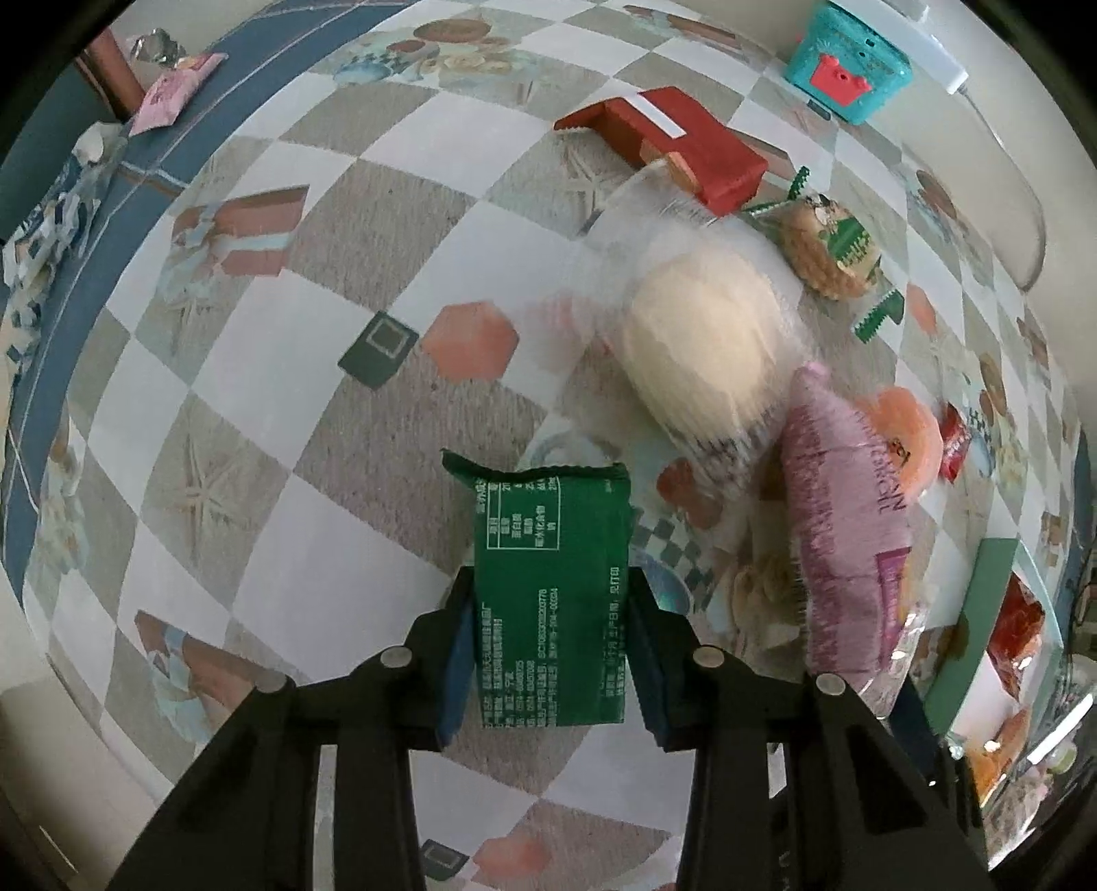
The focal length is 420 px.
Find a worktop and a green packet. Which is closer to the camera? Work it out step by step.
Worktop: at (288, 439), depth ≈ 12.4 cm
Green packet: at (552, 590), depth ≈ 10.2 cm
Compare the depths: 10.2 < 12.4
Closer to the camera: green packet
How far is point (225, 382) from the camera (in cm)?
12.3
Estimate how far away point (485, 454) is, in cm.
12.9
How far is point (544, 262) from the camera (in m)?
0.136
